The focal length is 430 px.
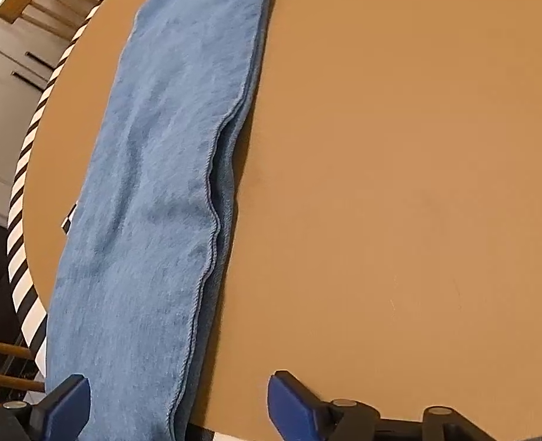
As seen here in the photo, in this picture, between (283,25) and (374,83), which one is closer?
(374,83)

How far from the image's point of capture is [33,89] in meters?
1.069

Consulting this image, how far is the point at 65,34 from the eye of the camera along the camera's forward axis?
1.025 meters

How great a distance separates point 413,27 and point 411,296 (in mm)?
155

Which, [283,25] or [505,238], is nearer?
[505,238]

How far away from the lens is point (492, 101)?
0.579 ft

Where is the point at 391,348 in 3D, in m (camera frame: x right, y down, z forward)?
(0.047, 0.046, 0.155)

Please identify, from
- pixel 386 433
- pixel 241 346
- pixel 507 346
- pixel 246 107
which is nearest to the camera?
pixel 386 433

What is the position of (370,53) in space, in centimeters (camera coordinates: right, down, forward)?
(6.0, -9.5, 23.2)

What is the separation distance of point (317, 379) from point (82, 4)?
1.216m

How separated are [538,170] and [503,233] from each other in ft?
0.105

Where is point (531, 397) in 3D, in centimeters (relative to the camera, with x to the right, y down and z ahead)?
(9.2, 5.4, 11.9)

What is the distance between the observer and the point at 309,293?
0.610ft

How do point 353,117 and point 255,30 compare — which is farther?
point 255,30

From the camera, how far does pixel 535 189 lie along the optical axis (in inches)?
5.86

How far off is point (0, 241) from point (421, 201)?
182.6 centimetres

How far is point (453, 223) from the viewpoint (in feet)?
0.537

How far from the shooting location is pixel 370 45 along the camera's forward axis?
23.5cm

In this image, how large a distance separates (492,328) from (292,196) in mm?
115

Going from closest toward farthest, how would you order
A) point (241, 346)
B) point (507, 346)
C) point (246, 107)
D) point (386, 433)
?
point (386, 433), point (507, 346), point (241, 346), point (246, 107)

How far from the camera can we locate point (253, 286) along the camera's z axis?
0.203 meters

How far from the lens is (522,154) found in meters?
0.158

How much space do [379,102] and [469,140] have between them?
2.14 inches
